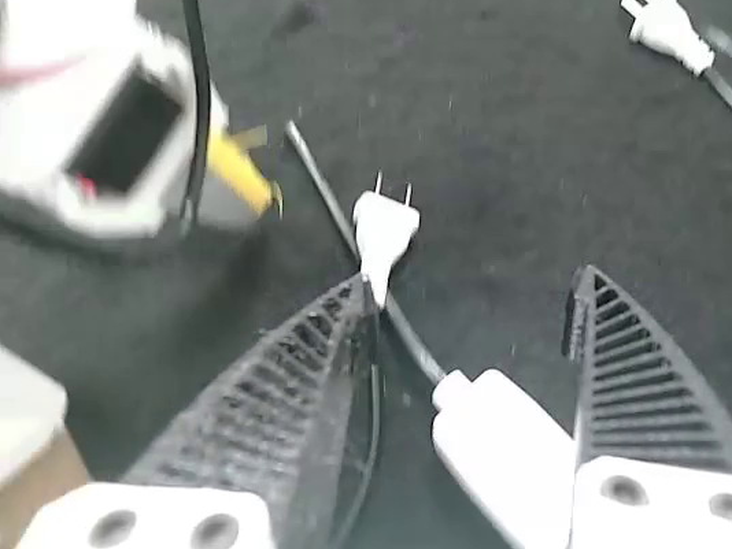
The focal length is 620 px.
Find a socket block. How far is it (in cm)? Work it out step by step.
Position in the image: (505, 448)
Edges: (469, 493), (554, 420)
Span in pixels = √((554 − 469)² + (493 − 420)²) = 112 px
Real span ≈ 3.3 cm
Depth = focal length × real span ÷ span in pixels = 620 × 3.3 ÷ 112 = 18.3 cm
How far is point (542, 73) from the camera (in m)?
0.29
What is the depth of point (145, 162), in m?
0.16
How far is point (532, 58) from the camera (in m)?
0.30
